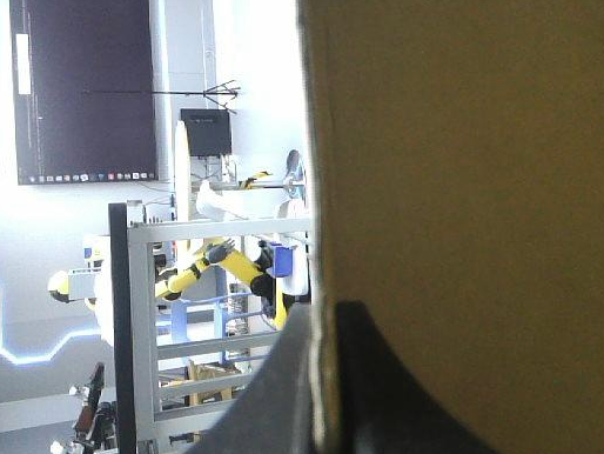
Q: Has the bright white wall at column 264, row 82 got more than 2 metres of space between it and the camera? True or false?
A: True.
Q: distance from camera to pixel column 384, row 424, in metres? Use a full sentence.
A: From the lens, pixel column 384, row 424 is about 0.075 metres away.
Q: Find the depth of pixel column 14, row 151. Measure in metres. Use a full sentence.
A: The estimated depth of pixel column 14, row 151 from the camera is 5.088 metres.
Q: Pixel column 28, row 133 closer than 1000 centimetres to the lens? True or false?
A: True.
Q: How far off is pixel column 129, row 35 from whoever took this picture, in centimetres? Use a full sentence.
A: The camera is separated from pixel column 129, row 35 by 526.8 centimetres.
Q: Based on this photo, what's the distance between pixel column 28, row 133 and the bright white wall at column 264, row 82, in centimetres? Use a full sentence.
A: Taking depth into account, pixel column 28, row 133 and the bright white wall at column 264, row 82 are 222.6 centimetres apart.
